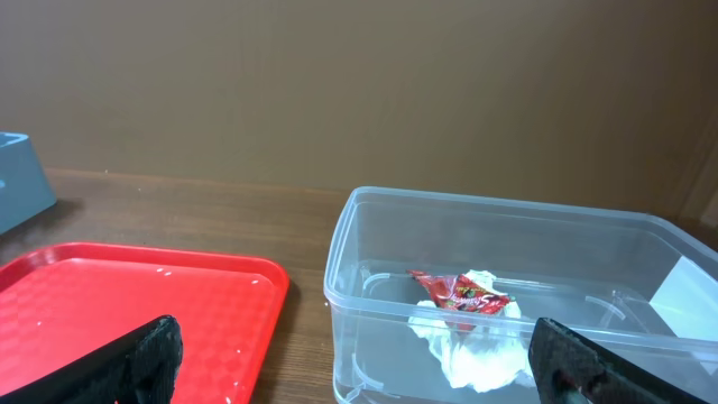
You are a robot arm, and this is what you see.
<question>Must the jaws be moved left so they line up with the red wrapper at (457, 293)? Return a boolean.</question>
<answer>False</answer>
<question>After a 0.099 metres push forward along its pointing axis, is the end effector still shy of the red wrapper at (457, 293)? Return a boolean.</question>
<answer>True</answer>
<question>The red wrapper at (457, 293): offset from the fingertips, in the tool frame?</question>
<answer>Right by 0.092 metres, down by 0.146 metres and forward by 0.199 metres</answer>
